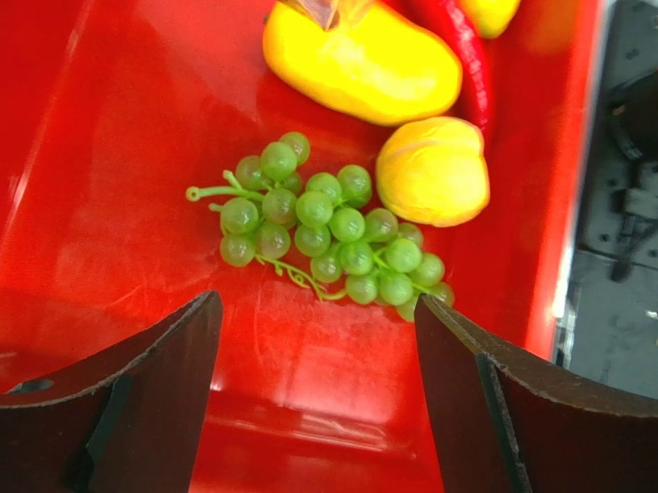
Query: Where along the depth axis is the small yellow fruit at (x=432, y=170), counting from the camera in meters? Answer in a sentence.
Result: The camera is 0.23 metres from the small yellow fruit at (x=432, y=170).
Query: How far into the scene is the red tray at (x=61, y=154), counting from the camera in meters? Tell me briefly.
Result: 0.24 metres, roughly.
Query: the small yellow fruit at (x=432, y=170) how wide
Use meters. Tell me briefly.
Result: Something like 0.06 metres.
